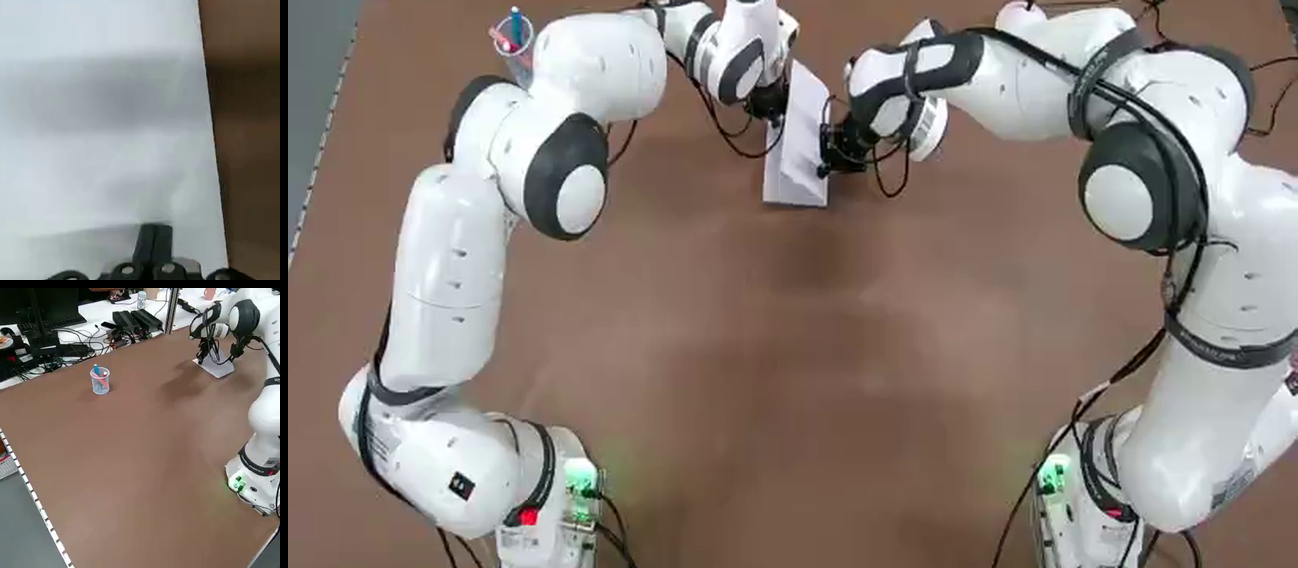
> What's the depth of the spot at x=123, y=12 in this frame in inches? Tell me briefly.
Around 5.3 in.
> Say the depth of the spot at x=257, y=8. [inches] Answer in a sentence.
It's about 5.0 in away.
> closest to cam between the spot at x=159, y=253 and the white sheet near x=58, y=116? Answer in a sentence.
I'd say the spot at x=159, y=253.
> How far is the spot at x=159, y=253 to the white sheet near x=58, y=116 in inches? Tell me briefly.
Estimated: 2.9 in.
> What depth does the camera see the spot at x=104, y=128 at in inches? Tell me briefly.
5.9 in or so.
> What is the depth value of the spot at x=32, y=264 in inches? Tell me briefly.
Roughly 6.7 in.
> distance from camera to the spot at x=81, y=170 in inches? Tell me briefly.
Around 6.1 in.
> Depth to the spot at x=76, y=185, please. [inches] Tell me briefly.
6.2 in or so.
